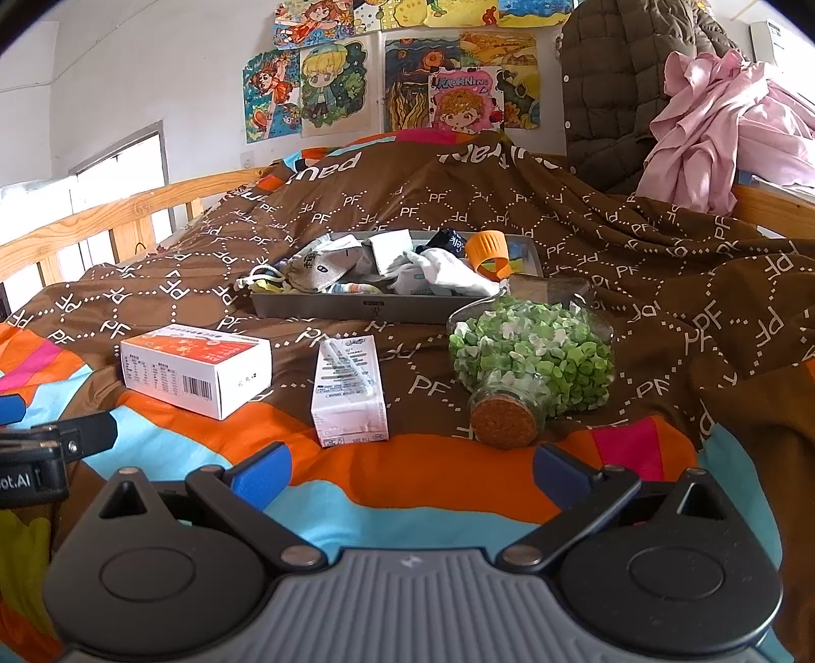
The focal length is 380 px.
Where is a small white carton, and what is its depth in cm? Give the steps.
Location: (349, 390)
Edge pixels: (312, 395), (381, 387)
Apparent size = √((381 − 312)² + (395 − 387)²) = 69 px
Physical size ≈ 5.2 cm
Depth = focal length × physical size / apparent size = 380 × 5.2 / 69 = 28.6 cm
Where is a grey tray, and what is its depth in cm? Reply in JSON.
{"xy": [357, 309], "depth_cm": 41.3}
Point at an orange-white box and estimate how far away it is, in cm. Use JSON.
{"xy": [196, 370], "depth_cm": 25.0}
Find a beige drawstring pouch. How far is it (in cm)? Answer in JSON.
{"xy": [321, 272], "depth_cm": 41.5}
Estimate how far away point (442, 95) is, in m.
1.037
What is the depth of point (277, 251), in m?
0.621
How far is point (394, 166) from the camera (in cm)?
76.1
